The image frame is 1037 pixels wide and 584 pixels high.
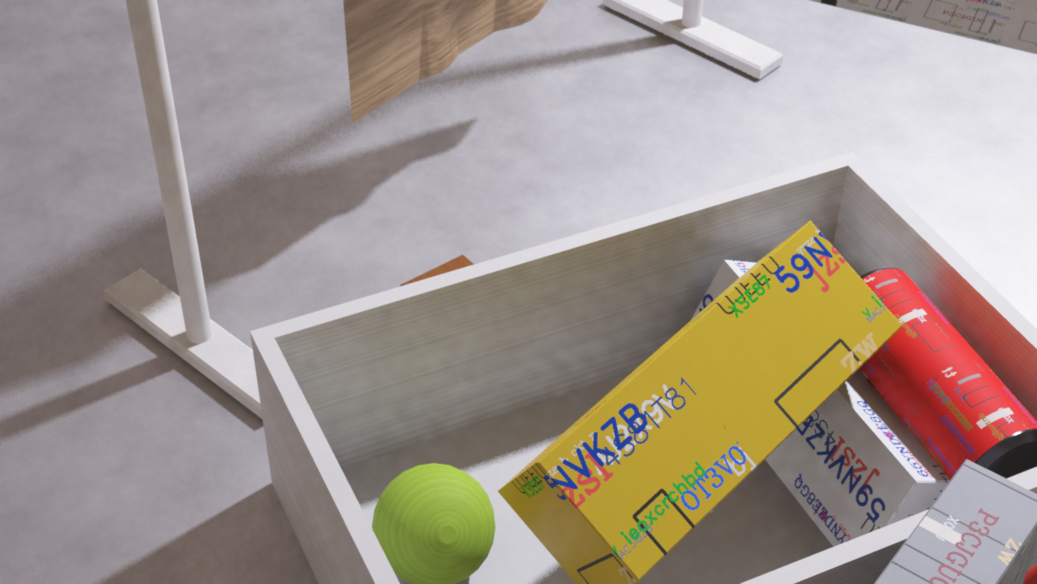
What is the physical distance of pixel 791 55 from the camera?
48.69 inches

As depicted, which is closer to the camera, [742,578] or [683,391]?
[683,391]

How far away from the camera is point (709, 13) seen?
128.2 cm

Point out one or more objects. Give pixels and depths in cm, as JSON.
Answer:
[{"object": "can", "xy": [946, 387], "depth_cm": 80.1}]

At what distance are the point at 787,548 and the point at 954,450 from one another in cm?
12.0

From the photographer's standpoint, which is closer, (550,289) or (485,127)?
(550,289)

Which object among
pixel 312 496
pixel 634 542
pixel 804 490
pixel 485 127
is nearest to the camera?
pixel 634 542

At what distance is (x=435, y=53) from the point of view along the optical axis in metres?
1.036

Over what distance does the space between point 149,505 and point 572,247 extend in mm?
282

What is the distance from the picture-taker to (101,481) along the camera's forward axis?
898mm

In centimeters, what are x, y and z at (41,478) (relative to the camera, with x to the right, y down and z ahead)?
(-27.6, 10.8, 90.0)

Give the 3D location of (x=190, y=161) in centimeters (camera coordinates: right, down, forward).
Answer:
(-23.7, -9.5, 112.6)

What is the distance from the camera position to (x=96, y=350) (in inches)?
38.55

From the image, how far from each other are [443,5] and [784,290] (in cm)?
35.2

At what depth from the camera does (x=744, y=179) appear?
43.96 inches

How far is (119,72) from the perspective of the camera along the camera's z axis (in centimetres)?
121.0

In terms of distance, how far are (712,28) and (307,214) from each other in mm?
377

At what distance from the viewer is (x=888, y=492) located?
799mm
